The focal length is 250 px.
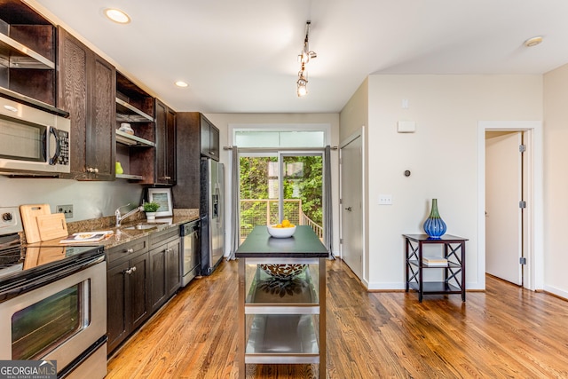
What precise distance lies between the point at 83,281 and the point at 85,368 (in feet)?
1.73

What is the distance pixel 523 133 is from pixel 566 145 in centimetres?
45

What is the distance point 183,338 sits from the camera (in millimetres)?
2191

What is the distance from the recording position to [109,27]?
220 cm

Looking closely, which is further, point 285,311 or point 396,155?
point 396,155

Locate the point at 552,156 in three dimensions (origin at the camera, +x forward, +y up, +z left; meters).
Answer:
(3.11, 0.40, -3.28)

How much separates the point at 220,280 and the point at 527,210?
4176 mm

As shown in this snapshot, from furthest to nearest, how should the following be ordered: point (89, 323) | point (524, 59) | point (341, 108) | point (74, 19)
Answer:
point (341, 108) → point (524, 59) → point (74, 19) → point (89, 323)

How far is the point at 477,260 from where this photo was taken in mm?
3221

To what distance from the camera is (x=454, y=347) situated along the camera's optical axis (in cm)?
204

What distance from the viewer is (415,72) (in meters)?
3.16

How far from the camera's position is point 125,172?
3.18m

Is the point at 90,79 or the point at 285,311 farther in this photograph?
the point at 90,79

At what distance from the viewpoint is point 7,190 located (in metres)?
1.78

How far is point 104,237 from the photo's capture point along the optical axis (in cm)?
200

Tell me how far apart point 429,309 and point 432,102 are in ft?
8.12

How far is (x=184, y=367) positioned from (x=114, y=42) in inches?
115

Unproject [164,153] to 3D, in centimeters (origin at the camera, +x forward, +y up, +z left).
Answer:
(345, 48, 162)

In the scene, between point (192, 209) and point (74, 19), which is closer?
point (74, 19)

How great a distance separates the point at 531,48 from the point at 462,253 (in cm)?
226

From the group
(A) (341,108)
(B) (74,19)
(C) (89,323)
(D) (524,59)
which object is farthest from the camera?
(A) (341,108)

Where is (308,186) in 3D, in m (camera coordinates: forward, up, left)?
(4.95, 0.05, -0.48)

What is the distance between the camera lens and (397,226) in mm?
3232
